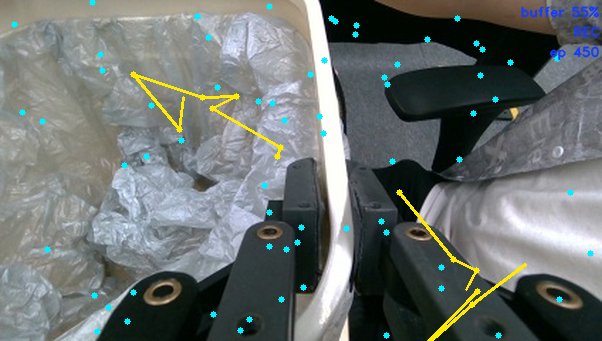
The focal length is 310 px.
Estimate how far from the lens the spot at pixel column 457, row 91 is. It's 0.444 metres away.
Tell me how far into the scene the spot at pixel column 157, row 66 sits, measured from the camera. It's 0.181 metres away.
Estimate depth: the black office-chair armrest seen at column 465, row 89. That's 0.448 metres.
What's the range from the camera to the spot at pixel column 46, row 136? Its depth is about 0.171 metres.
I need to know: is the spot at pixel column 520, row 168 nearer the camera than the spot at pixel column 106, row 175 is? no
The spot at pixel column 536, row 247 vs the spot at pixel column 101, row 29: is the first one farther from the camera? yes
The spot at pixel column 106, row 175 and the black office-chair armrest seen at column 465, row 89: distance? About 0.459 metres apart.
